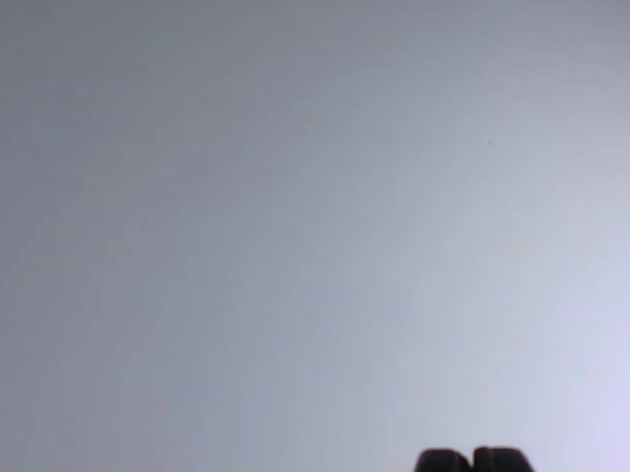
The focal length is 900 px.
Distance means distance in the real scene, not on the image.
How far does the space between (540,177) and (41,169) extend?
356 millimetres

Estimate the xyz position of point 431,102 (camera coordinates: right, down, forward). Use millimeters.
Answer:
(87, -100, 674)

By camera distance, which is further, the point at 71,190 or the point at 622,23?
the point at 622,23

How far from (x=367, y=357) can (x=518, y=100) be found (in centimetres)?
24.6

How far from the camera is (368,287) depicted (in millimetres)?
620

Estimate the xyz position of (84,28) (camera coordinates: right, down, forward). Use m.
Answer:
(-0.144, -0.131, 0.609)

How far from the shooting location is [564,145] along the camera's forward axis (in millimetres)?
706

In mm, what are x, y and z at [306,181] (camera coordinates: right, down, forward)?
(-6, -37, 624)

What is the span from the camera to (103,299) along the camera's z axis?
563 millimetres

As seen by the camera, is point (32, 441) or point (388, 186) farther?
point (388, 186)

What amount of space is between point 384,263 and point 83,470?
0.762ft

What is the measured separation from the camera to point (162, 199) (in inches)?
23.28

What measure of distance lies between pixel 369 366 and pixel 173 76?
0.23 metres

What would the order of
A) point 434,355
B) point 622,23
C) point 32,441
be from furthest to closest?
point 622,23 > point 434,355 > point 32,441

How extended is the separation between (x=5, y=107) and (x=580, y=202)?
1.356 feet

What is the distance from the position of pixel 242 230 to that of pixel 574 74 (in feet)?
1.04

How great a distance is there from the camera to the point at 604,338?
2.214 ft

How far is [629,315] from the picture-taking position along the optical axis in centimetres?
68.7

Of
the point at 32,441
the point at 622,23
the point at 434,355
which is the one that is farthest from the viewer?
the point at 622,23

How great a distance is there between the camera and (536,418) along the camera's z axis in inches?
25.11

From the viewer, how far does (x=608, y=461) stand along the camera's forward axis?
2.146 feet

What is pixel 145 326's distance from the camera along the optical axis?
1.855ft

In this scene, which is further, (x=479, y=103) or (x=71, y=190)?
(x=479, y=103)
